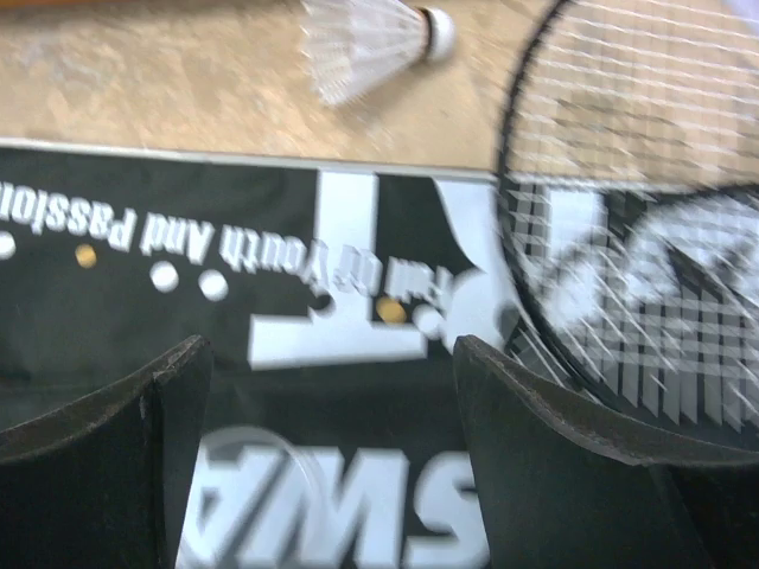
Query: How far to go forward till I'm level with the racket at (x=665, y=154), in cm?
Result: About 15.8 centimetres.
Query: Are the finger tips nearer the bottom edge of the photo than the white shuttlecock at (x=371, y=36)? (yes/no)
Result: Yes.
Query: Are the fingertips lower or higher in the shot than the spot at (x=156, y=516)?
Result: Higher.
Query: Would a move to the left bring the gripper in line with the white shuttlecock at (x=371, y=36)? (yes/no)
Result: No.
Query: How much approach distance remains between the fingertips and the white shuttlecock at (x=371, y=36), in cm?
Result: About 17.1 centimetres.
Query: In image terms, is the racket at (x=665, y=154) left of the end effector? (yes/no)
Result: No.
